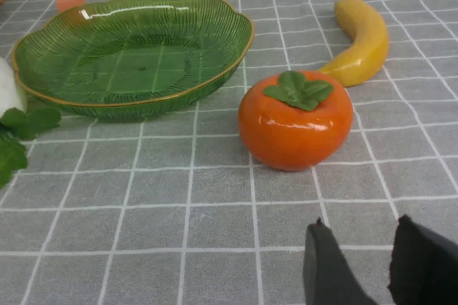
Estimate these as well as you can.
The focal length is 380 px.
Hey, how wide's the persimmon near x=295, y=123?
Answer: Approx. 3.1 in
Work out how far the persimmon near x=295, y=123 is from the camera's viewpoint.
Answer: Approx. 9.9 in
